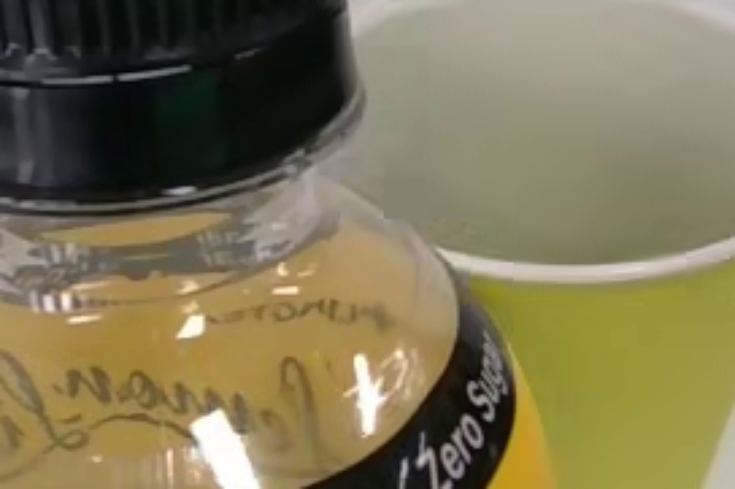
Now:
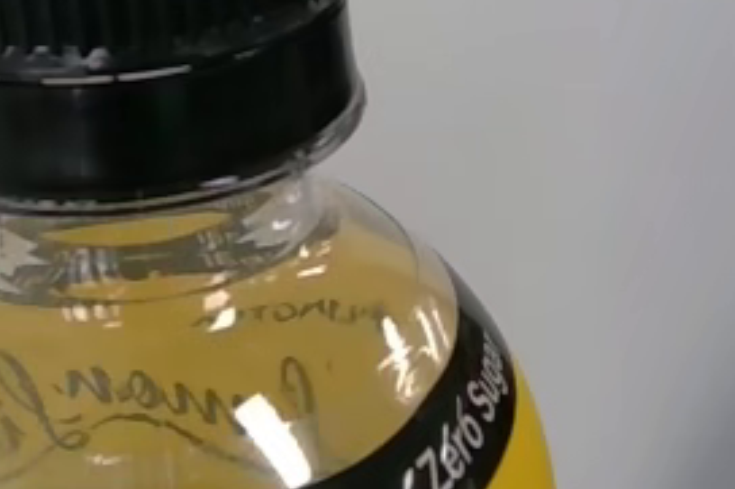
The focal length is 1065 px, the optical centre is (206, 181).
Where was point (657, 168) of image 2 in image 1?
out of view
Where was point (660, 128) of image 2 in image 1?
out of view
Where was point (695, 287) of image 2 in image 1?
out of view
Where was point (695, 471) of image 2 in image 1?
out of view
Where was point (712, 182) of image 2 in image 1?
out of view
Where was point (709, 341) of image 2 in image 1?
out of view
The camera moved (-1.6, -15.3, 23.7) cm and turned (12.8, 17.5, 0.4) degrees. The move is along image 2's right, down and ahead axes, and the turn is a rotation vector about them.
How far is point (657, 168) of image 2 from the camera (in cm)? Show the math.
Match in image 1: out of view, so can't triangulate
Depth ~ 43.3 cm
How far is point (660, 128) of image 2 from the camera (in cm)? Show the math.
Match in image 1: out of view, so can't triangulate
Depth ~ 42.3 cm
